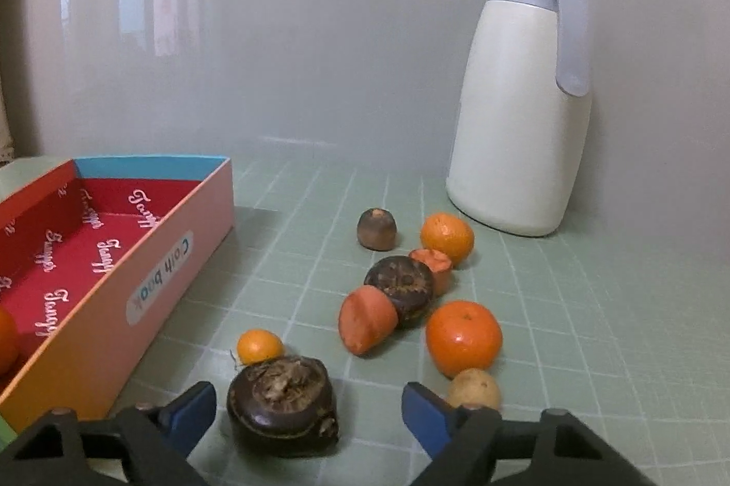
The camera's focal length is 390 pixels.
- If you cropped inward from the left edge of this photo, which would be cut off first, the white jug or the dark brown round fruit seen at x=376, y=225?
= the dark brown round fruit
- With y measured upward from the image's bottom edge, is the y of the white jug less than the y of the dark brown round fruit seen at x=376, y=225?
= no
- Trading the positions of the dark brown round fruit seen at x=376, y=225 and the white jug, which of them, the dark brown round fruit seen at x=376, y=225 or the white jug, moves to the right?
= the dark brown round fruit
